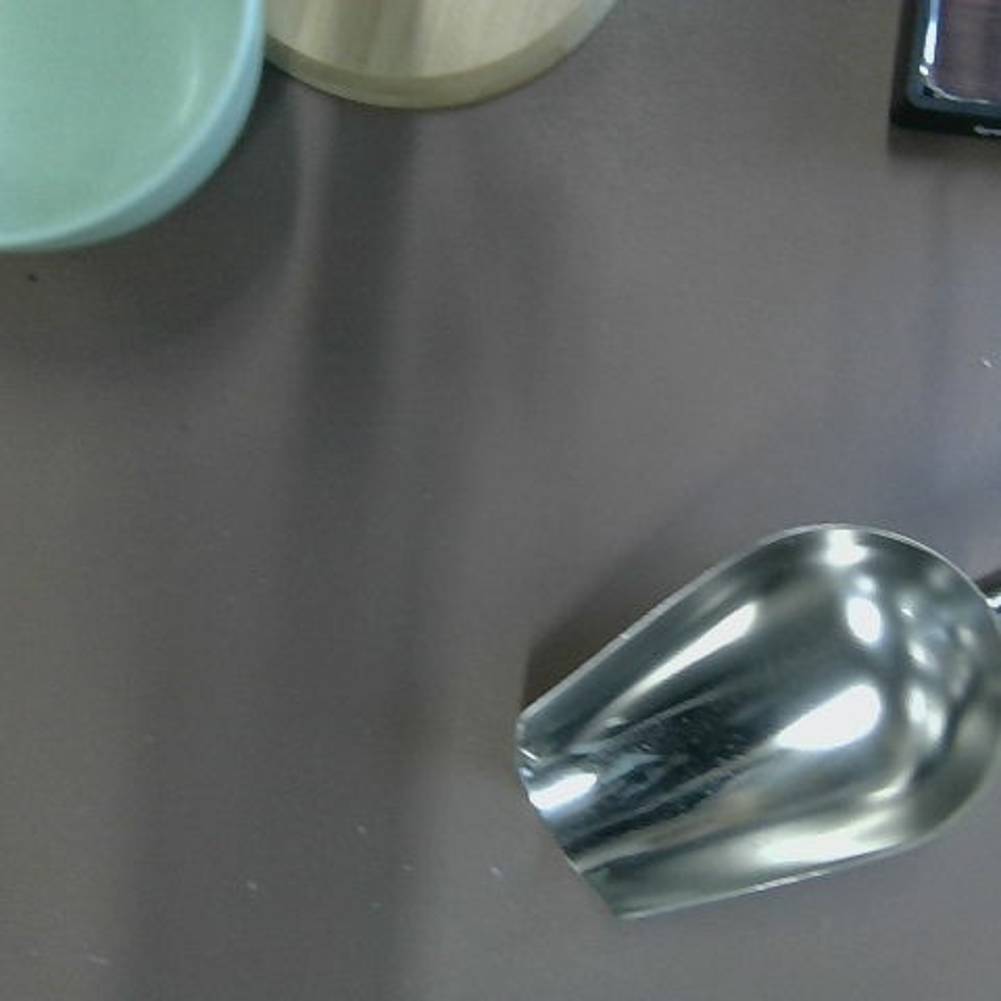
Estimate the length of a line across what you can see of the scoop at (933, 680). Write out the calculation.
Real size ~ 8.0 cm
Endpoints: (879, 531), (975, 793)
Size in pixels = sqrt((975 - 879)**2 + (793 - 531)**2) = 279 px
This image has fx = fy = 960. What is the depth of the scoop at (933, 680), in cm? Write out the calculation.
Depth = focal length * real size / size in pixels = 960 * 8.0 / 279 = 27.5 cm
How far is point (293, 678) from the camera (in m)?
0.302
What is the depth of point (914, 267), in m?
0.313
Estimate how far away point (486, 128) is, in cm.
30.5
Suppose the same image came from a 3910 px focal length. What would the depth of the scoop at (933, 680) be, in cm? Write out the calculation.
Depth = focal length * real size / size in pixels = 3910 * 8.0 / 279 = 112.1 cm
